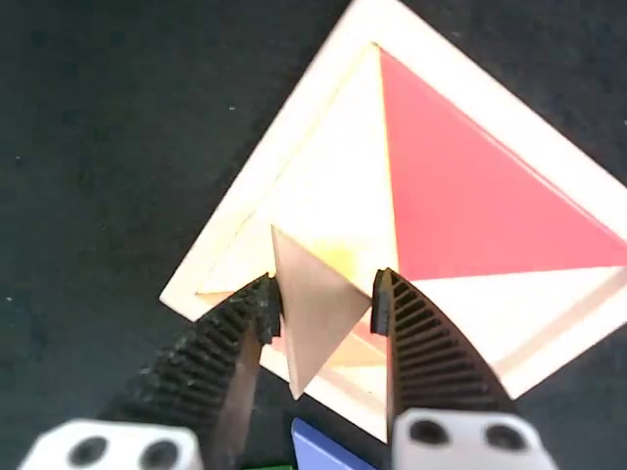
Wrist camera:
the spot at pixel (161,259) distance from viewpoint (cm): 16
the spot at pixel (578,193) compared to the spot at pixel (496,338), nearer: spot at pixel (578,193)
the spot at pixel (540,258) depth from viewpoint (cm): 14
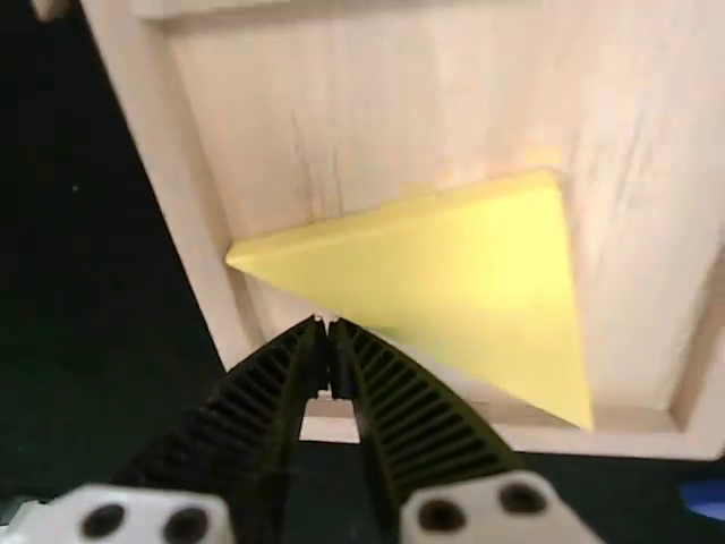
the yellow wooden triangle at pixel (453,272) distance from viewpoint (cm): 11
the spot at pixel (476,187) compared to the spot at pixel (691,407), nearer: spot at pixel (476,187)
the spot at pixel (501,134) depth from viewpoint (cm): 9
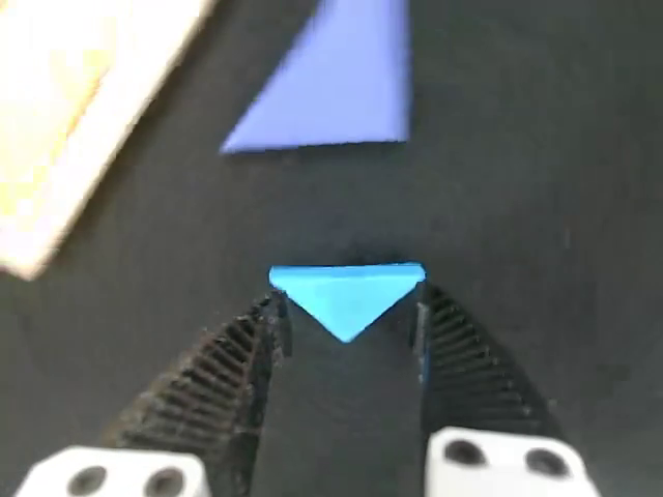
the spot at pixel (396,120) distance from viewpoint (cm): 12
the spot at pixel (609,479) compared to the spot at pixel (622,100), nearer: spot at pixel (622,100)
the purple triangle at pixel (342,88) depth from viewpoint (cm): 12
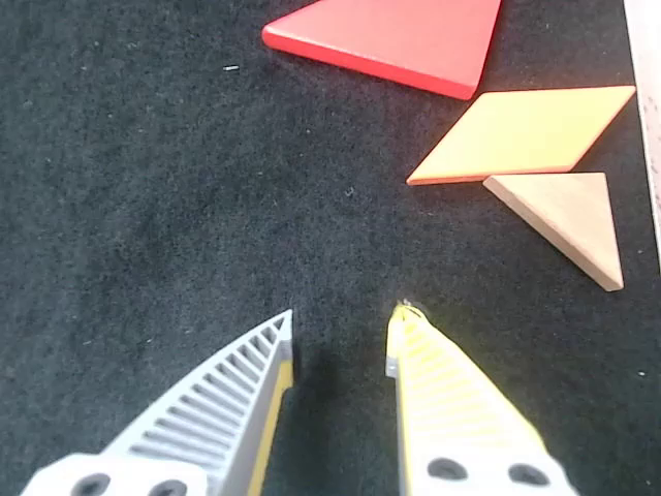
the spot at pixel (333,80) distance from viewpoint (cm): 17
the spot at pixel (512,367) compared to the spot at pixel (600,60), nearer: spot at pixel (512,367)
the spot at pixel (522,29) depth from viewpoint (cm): 17
